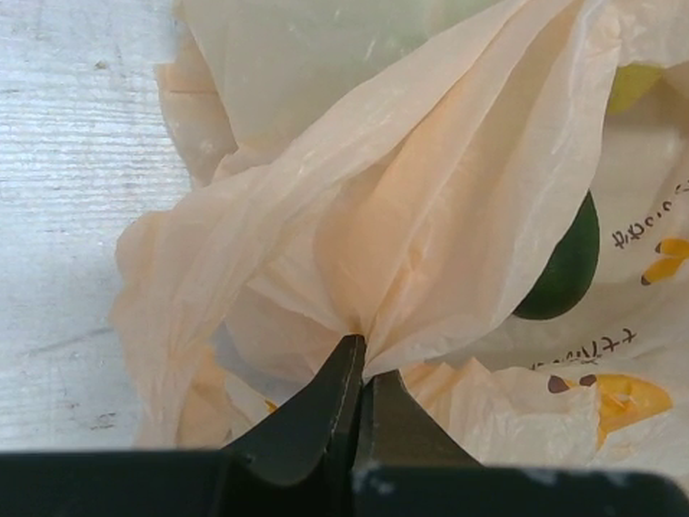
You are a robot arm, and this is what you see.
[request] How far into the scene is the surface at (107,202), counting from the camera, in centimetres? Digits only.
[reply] 21.6
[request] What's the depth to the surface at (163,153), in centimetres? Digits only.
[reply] 22.2
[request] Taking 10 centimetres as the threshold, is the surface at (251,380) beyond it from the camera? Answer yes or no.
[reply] yes
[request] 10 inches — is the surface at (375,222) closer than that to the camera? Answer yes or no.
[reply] yes
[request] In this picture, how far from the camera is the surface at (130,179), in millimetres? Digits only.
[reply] 218
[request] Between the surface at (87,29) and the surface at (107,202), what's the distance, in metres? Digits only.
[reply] 0.061
